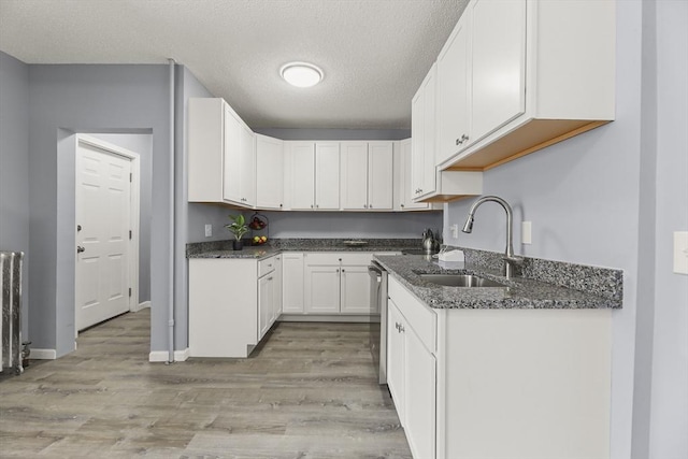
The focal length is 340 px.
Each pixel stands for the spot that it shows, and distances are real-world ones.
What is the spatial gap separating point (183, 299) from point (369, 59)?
8.25 feet

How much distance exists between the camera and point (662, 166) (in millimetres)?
1001

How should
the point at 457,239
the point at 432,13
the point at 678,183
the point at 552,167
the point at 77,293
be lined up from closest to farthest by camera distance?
the point at 678,183 → the point at 552,167 → the point at 432,13 → the point at 457,239 → the point at 77,293

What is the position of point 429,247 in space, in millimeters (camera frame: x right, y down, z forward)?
(811, 173, 3186)

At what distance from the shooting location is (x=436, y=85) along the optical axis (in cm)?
201

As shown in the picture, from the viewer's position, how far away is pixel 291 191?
168 inches

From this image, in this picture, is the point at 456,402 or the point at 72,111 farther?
the point at 72,111

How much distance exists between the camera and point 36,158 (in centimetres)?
280

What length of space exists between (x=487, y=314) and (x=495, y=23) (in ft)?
3.59

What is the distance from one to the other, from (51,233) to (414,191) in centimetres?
303

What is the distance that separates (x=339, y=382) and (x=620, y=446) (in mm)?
1648

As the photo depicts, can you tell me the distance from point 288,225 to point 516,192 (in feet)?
10.7

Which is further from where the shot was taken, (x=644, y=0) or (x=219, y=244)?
(x=219, y=244)

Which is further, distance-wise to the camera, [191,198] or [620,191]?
[191,198]

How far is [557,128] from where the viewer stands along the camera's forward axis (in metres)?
1.24

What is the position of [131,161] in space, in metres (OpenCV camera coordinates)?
(-2.73, -0.87, 4.32)

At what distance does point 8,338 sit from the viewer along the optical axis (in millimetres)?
2359

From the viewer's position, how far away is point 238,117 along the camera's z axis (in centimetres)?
331

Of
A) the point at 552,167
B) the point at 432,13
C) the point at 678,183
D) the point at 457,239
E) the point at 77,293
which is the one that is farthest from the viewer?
the point at 77,293

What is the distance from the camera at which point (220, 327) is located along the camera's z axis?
2.89 metres

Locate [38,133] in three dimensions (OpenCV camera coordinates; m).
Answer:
(-2.56, -0.80, 2.81)

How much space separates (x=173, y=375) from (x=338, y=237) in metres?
2.59

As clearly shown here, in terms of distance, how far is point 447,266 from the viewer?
2113 mm
